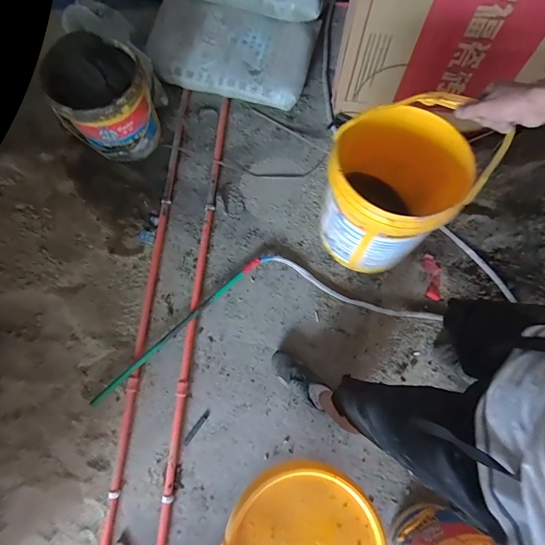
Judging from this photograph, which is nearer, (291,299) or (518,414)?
(518,414)

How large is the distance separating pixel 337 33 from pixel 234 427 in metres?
1.82

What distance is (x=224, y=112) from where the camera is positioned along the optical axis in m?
1.61

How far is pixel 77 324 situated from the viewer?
4.197 feet

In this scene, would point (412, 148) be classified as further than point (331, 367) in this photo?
No

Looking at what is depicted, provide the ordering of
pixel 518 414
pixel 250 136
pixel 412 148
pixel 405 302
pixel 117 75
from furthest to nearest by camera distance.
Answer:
pixel 250 136 → pixel 405 302 → pixel 117 75 → pixel 412 148 → pixel 518 414

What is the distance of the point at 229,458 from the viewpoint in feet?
4.03

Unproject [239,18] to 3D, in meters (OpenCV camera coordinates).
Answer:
(-0.138, -1.048, 1.507)

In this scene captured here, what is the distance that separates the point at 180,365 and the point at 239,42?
51.51 inches

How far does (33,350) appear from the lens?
4.080 feet

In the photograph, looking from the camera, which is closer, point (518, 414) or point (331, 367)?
point (518, 414)

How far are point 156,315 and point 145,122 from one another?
0.73m

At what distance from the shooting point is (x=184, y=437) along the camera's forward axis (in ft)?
4.07

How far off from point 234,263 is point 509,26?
4.103ft

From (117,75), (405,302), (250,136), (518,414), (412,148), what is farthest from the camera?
(250,136)

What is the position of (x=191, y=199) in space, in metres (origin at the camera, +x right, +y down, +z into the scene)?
(-0.332, -0.298, 1.490)

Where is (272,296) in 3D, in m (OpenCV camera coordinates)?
(-0.001, 0.090, 1.370)

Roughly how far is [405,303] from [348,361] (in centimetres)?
30.6

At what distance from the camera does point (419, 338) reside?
1.33 m

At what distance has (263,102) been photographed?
5.137ft

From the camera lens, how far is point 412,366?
1308mm

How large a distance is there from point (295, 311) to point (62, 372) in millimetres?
844

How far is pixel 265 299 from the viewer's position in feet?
4.49
